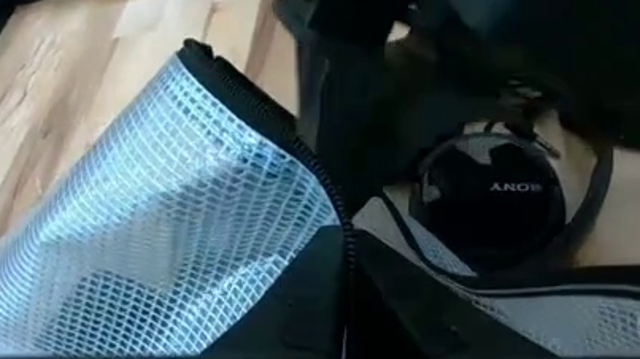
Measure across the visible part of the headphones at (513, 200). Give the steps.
True size ≈ 8.3 cm
Edges: (416, 173), (592, 222)
Apparent size = √((592 − 416)² + (222 − 173)²) = 183 px
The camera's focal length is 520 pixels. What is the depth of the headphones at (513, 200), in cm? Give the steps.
Depth = focal length × true size ÷ apparent size = 520 × 8.3 ÷ 183 = 23.6 cm
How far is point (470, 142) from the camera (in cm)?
25.5
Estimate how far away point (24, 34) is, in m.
0.503
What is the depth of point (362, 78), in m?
0.154
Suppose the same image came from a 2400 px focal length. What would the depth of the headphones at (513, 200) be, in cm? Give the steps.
Depth = focal length × true size ÷ apparent size = 2400 × 8.3 ÷ 183 = 108.9 cm
